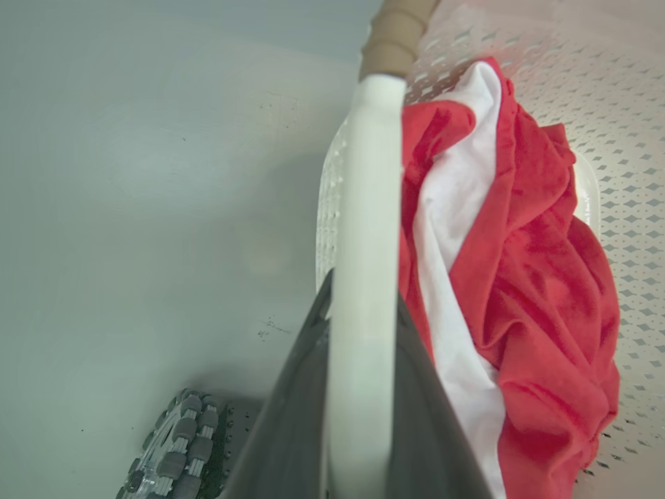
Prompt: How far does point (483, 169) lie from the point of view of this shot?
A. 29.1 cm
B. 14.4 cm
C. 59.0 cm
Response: B. 14.4 cm

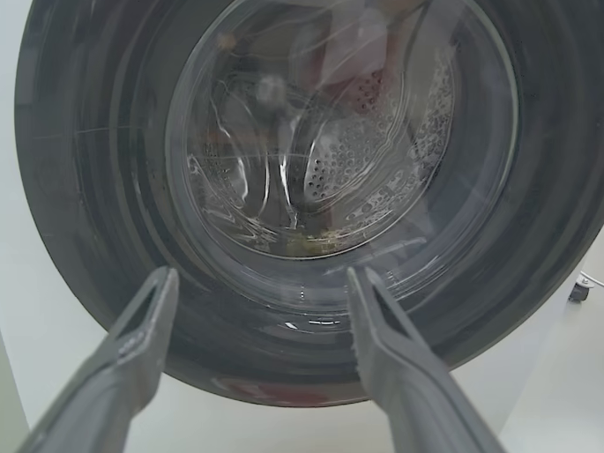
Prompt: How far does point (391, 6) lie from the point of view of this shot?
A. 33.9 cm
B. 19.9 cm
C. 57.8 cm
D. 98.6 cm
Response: A. 33.9 cm

